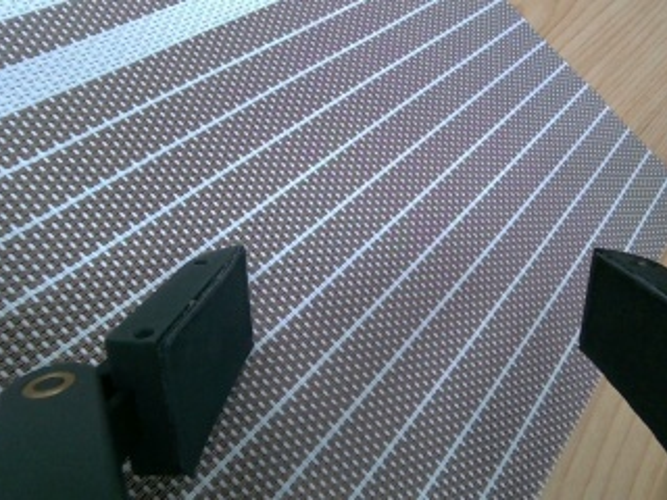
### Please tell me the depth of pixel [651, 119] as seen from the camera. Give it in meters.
0.187

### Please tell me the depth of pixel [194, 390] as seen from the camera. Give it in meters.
0.070

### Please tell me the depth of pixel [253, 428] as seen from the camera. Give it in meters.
0.099

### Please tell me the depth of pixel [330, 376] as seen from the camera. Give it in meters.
0.107

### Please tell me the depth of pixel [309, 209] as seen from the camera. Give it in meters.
0.122

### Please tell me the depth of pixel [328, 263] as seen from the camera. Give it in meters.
0.117

